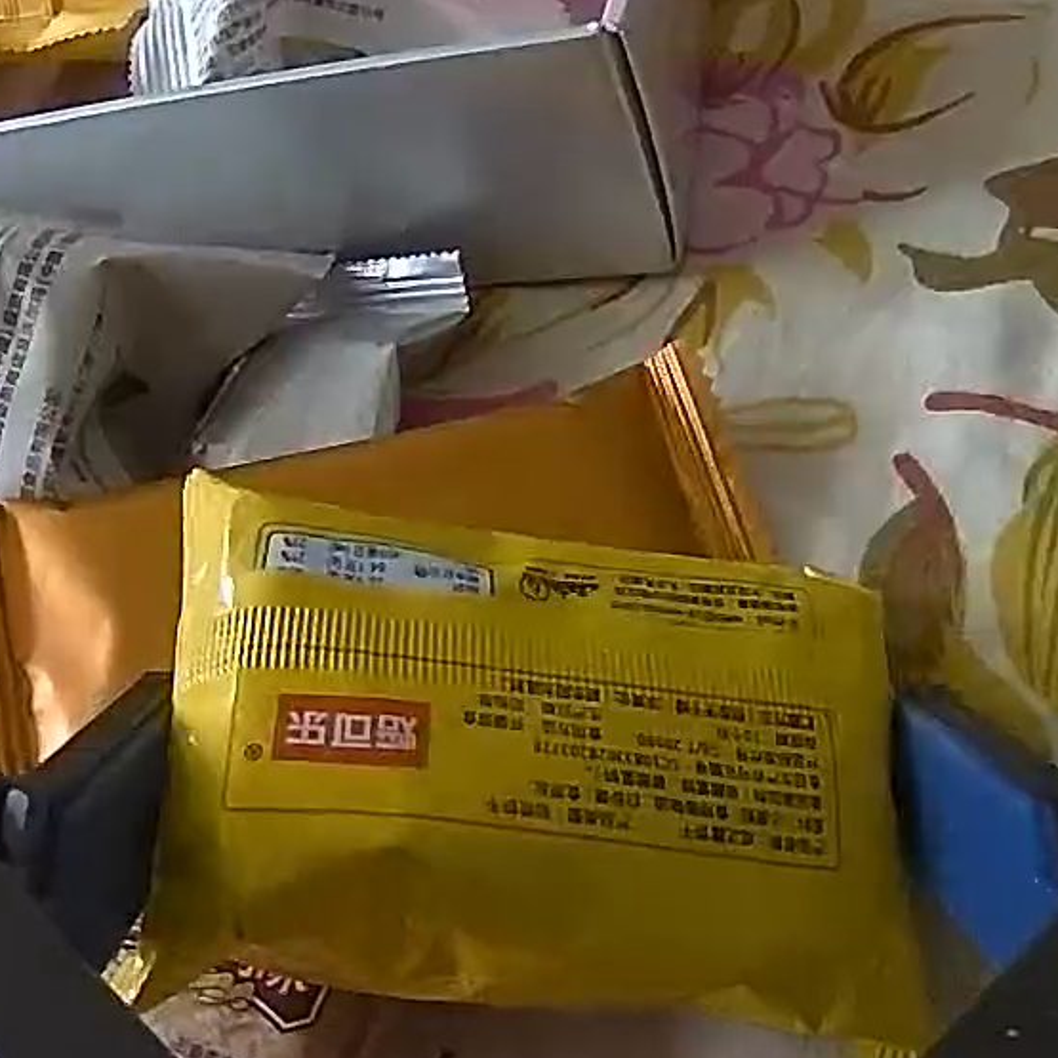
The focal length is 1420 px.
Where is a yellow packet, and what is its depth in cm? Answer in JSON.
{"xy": [532, 784], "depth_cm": 11.6}
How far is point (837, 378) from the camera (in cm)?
20.1
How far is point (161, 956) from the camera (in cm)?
11.2
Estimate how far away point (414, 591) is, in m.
0.121
